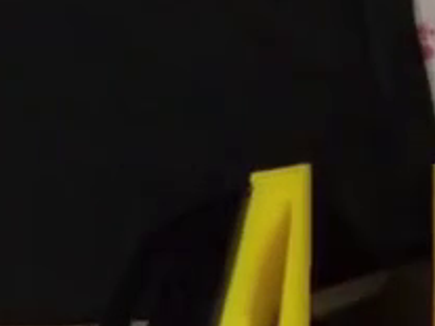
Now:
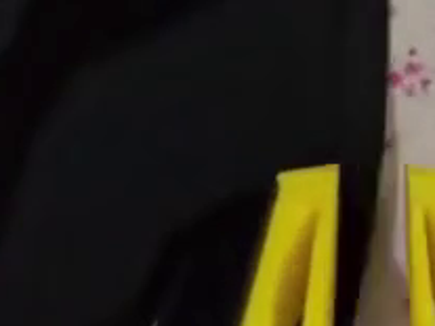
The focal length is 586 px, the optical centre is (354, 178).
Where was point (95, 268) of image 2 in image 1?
out of view
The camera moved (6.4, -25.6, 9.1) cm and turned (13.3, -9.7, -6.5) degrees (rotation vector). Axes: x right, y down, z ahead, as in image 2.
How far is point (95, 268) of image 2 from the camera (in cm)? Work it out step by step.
Match in image 1: out of view, so can't triangulate
Depth ~ 22.8 cm
